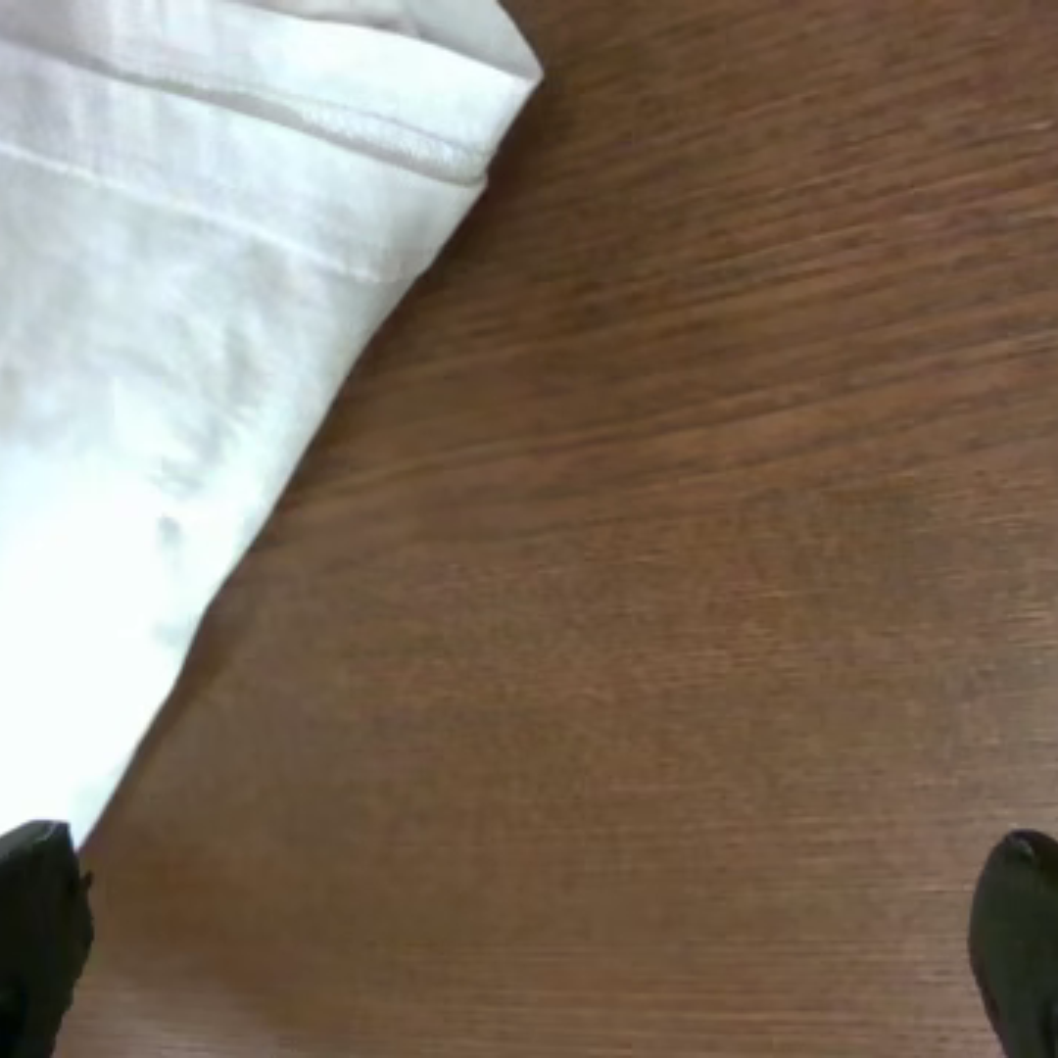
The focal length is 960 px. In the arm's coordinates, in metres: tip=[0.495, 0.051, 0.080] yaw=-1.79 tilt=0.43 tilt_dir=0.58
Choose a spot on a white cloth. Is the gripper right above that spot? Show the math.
White cloth: at (180, 177)
Where the gripper would land: (678, 656)
Offset right in the picture ≈ -0.091 m
Offset up in the picture ≈ 0.087 m
Picture right, in the arm's axes = (cos(yaw), sin(yaw)) = (cos(-1.79), sin(-1.79)) = (-0.217, -0.976)
Picture up, in the arm's axes = (-sin(yaw), cos(yaw)) = (0.976, -0.217)
Move = offset right * picture right + offset up * picture up = -0.091 * (-0.217, -0.976) + 0.087 * (0.976, -0.217) = (0.105, 0.070) m
Target = tip + move = (0.495, 0.051) + (0.105, 0.070) = (0.600, 0.121) m
Distance to move = sqrt(0.105^2 + 0.070^2) = 0.126 m
Lined up (within 0.02 m)? 0.126 >= 0.02, so no
